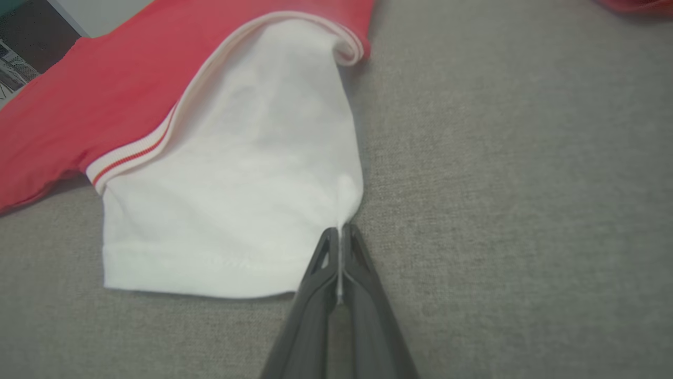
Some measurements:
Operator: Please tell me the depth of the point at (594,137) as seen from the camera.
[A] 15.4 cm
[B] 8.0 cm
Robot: B
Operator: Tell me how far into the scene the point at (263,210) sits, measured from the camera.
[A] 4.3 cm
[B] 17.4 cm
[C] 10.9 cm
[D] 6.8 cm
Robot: C
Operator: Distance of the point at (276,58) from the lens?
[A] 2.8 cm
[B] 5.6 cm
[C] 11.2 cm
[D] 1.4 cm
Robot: C
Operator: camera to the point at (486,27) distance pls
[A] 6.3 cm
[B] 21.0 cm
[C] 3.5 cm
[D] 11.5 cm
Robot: D
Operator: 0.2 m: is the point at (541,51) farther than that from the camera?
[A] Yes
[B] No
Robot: B
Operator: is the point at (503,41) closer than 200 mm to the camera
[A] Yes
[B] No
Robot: A
